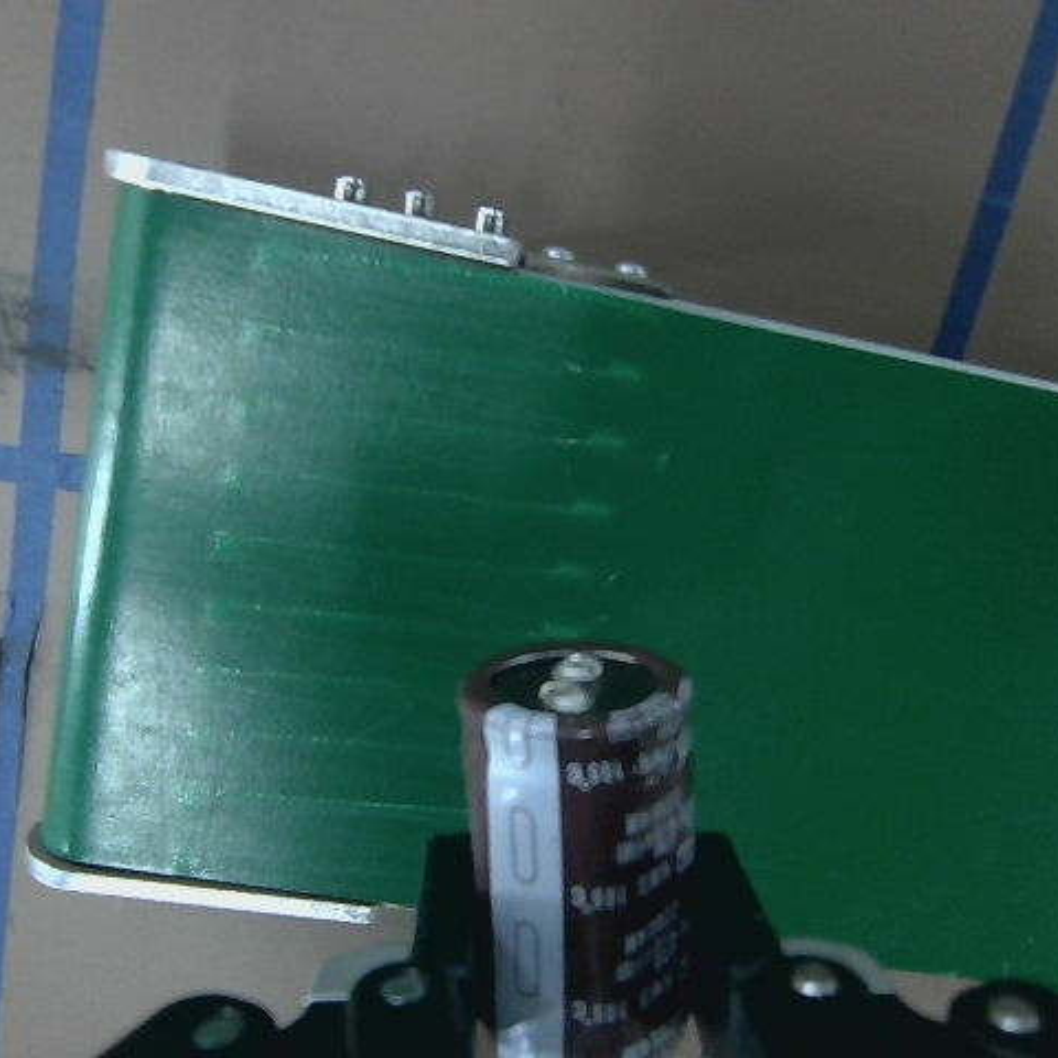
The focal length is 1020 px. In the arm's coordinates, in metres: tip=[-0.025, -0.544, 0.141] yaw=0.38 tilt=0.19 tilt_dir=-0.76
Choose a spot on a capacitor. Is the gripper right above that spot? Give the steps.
Capacitor: at (583, 816)
Spot straight below the gripper: (574, 898)
Offset right in the picture ≈ -0.004 m
Offset up in the picture ≈ 0.028 m
Picture right, in the arm's axes = (cos(yaw), sin(yaw)) = (cos(0.38), sin(0.38)) = (0.929, 0.371)
Picture up, in the arm's axes = (-sin(yaw), cos(yaw)) = (-0.371, 0.929)
Move = offset right × picture right + offset up × picture up = -0.004 × (0.929, 0.371) + 0.028 × (-0.371, 0.929) = (-0.014, 0.025) m
Target = tip + move = (-0.025, -0.544) + (-0.014, 0.025) = (-0.039, -0.519) m
Length of the move = √((-0.014)² + 0.025²) = 0.029 m
Lined up (within 0.02 m)? 0.029 ≥ 0.02, so no
